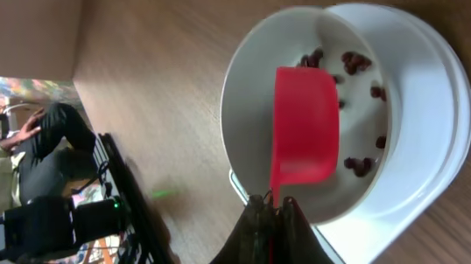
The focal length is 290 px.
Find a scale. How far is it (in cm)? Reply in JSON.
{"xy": [425, 76], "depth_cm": 15.3}
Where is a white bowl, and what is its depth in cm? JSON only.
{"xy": [302, 28], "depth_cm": 16.7}
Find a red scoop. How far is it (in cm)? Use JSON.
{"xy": [306, 100], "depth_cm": 11.3}
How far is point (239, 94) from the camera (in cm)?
19.9
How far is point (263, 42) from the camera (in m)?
0.179
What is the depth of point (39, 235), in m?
0.384
